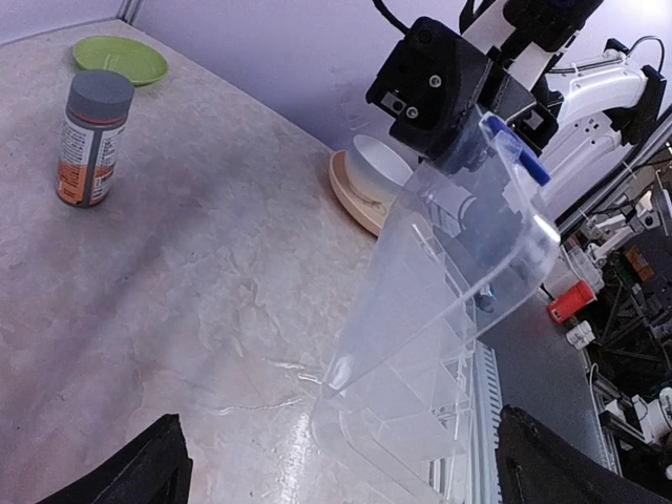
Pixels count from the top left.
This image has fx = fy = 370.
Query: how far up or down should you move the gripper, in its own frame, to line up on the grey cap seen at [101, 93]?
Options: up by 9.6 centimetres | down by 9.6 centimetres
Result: up by 9.6 centimetres
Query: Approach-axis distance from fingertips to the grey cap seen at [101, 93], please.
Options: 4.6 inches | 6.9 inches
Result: 6.9 inches
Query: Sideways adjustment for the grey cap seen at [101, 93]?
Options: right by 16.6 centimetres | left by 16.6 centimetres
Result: left by 16.6 centimetres
